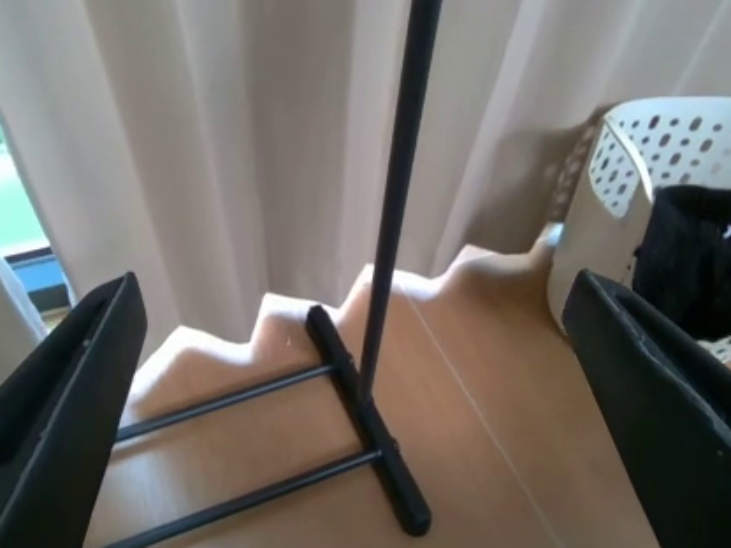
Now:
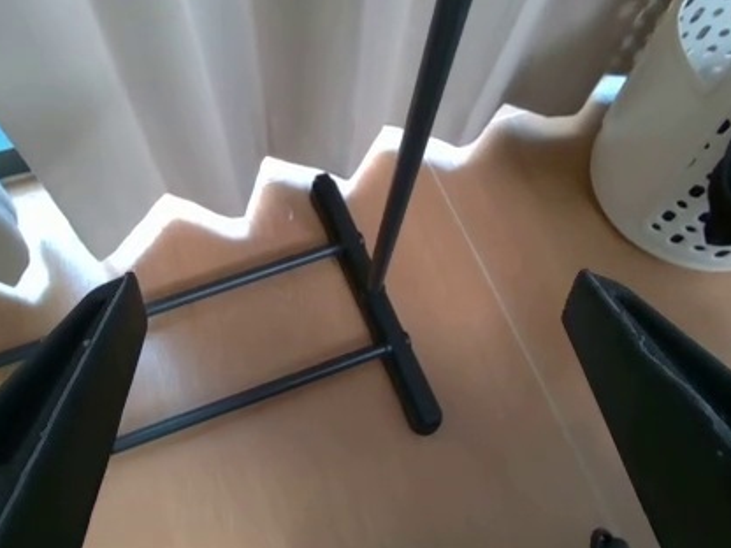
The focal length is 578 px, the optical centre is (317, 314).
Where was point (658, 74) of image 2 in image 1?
[583, 215]
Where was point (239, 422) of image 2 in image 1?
[240, 526]
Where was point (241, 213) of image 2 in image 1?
[246, 339]
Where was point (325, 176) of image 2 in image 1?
[318, 307]
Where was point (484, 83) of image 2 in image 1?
[445, 223]
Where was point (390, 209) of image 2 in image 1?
[370, 319]
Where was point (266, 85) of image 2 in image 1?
[266, 231]
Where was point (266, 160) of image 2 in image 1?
[266, 296]
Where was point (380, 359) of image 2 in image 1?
[371, 464]
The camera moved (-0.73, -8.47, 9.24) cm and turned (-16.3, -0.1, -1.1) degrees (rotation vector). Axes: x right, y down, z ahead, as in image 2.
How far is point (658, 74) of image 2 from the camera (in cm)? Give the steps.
Match in image 1: (583, 215)
Lens distortion: small
Without the rotation = (583, 215) rotated by (16.3, 0.1, 1.1) degrees = (613, 38)
Shift in x = 613 - 658 = -45 px
Pixels from centre = 613 - 317 = 296 px
Depth = (focal length · move right - pixels from centre · move ahead) / shift = (578 · (-0.73) - 296 · 9.24) / (-45) = (-421.94 - 2735.04) / (-45) = -3156.98 / (-45) = 70.2 cm
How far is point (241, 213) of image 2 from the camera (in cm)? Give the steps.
Match in image 1: (246, 339)
Lens distortion: small
Without the rotation = (246, 339) rotated by (16.3, 0.1, 1.1) degrees = (246, 170)
Shift in y = 170 - 213 = -43 px
Pixels from centre = 170 - 314 = -144 px
Depth = (focal length · move down - pixels from centre · move ahead) / shift = (578 · (-8.47) - (-144) · 9.24) / (-43) = (-4895.66 - (-1330.56)) / (-43) = -3565.1 / (-43) = 82.9 cm
